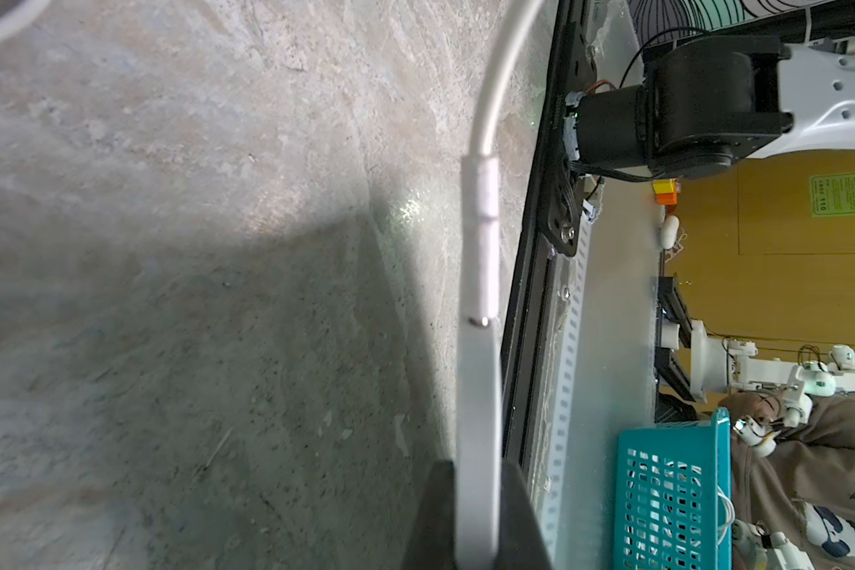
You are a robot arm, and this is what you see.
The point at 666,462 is 2.2 inches above the work surface.
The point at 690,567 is 3.2 inches above the work surface.
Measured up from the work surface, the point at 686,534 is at 3.0 inches.
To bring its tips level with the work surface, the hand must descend 3.4 inches.
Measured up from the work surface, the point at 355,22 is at 0.0 inches.
